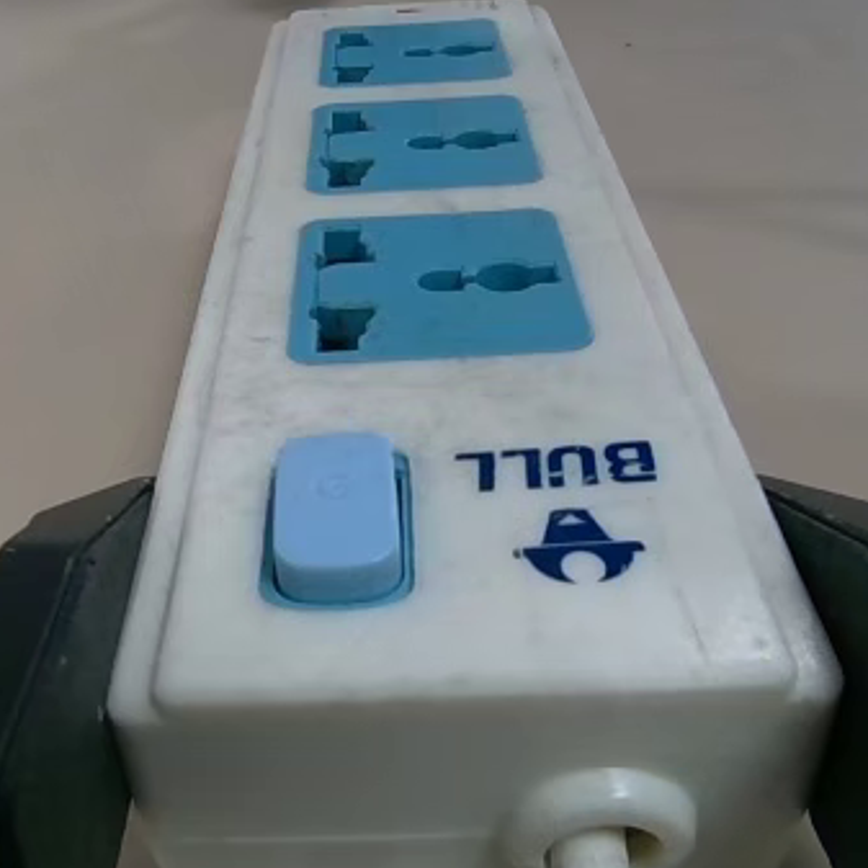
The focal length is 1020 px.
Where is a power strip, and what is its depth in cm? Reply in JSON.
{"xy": [470, 611], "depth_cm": 7.7}
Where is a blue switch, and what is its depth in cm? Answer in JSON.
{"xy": [338, 529], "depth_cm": 8.0}
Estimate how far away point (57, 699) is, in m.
0.071
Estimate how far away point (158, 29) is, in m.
0.294
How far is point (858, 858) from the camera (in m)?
0.076
